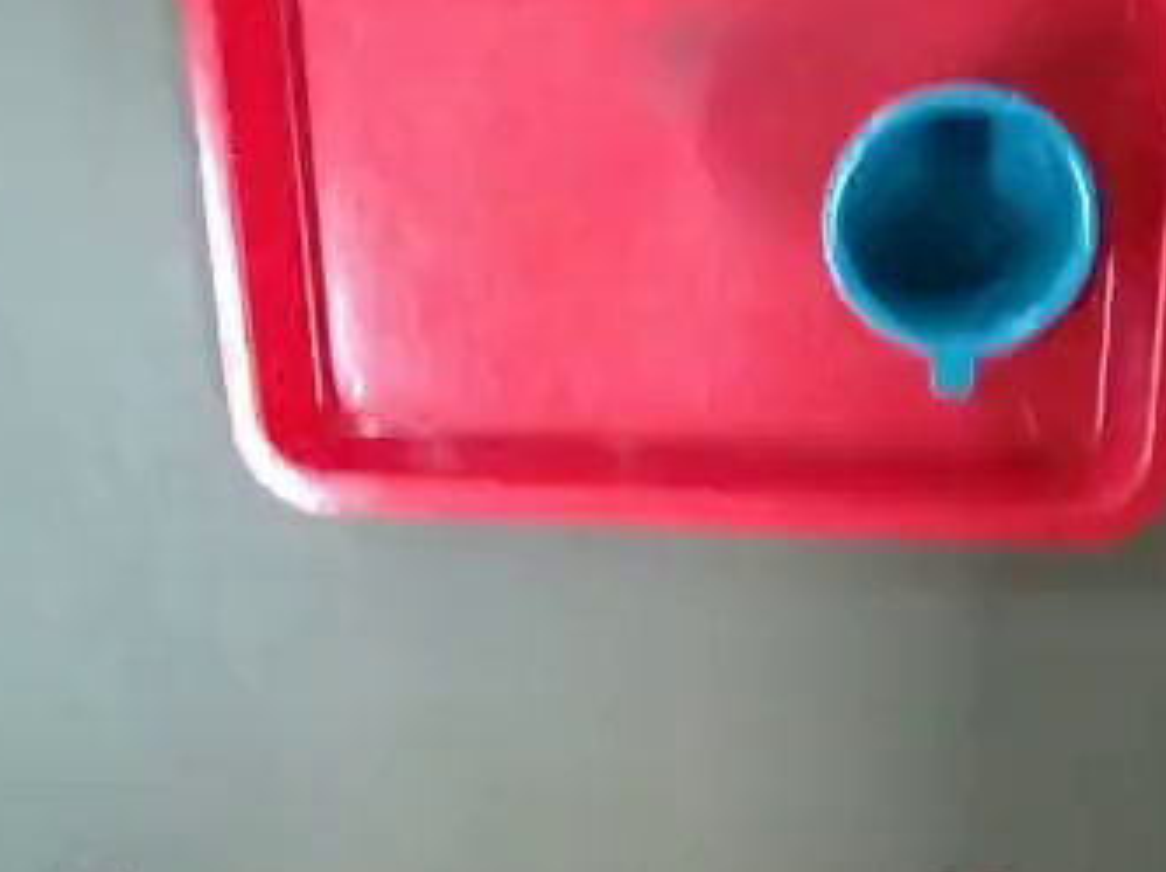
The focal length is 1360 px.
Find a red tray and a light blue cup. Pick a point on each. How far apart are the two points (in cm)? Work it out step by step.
Red tray: at (547, 99), depth ≈ 46.5 cm
Light blue cup: at (957, 225), depth ≈ 44.5 cm
Difference across the image ≈ 14.3 cm
Depth difference = 46.5 − 44.5 = 2.0 cm
Straight-line distance = √(difference across the image² + depth difference²) = √(14.3² + 2.0²) = 14.4 cm
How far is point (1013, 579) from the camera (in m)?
0.482
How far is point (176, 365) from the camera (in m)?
0.526
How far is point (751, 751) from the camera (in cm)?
52.4
